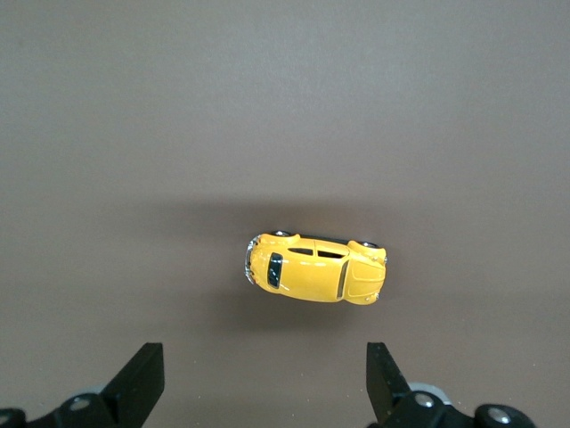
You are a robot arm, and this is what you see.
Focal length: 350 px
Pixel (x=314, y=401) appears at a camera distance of 31.1 centimetres.
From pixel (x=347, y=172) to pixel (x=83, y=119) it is 20.4 centimetres.
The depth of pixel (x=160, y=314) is 29.2 centimetres.
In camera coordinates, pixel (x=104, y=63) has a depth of 24.8 centimetres.
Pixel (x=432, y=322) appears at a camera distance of 29.4 centimetres.
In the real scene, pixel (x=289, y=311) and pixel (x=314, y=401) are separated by 9.2 centimetres, point to point.
